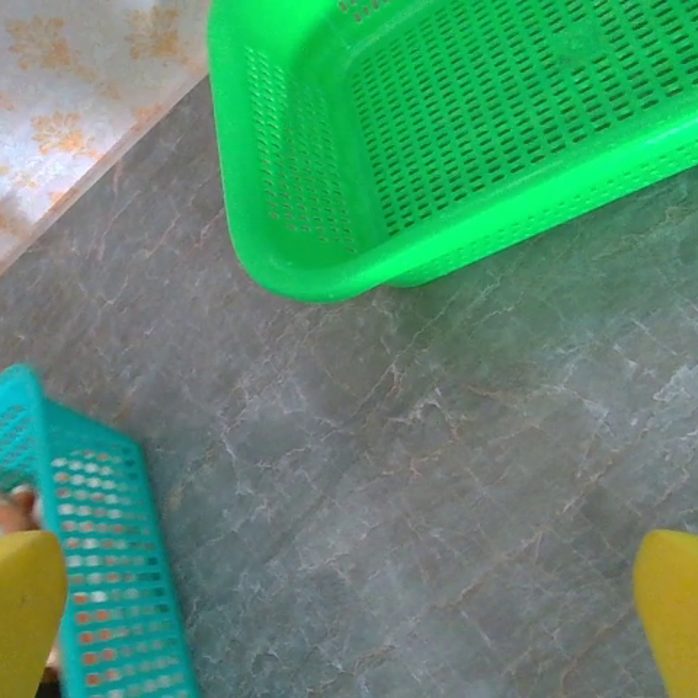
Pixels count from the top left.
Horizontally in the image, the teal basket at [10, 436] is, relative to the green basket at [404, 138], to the left.
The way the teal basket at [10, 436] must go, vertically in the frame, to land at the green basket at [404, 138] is up.
